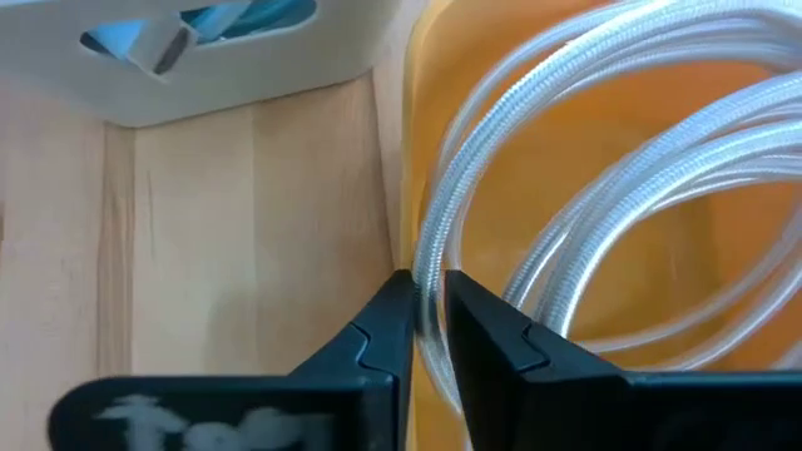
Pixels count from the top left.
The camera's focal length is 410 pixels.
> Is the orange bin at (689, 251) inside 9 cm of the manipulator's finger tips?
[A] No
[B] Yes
A
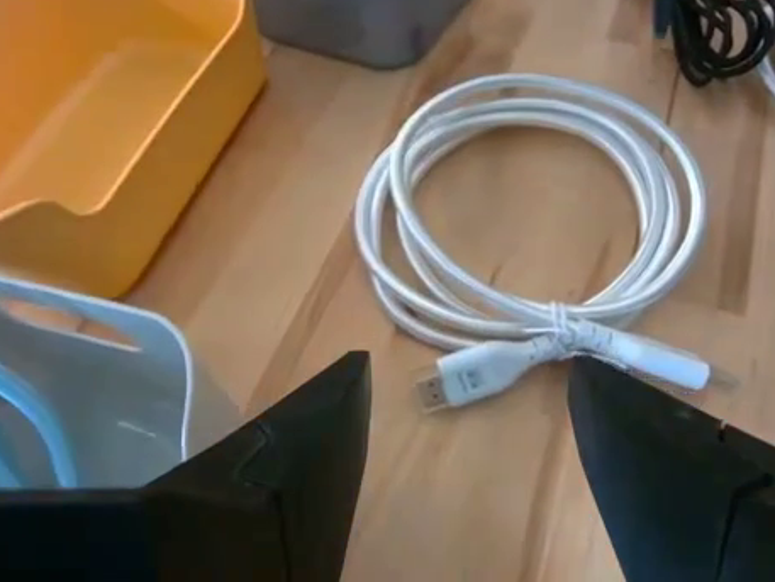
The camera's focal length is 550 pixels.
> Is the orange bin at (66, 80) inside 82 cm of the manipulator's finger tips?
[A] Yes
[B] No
A
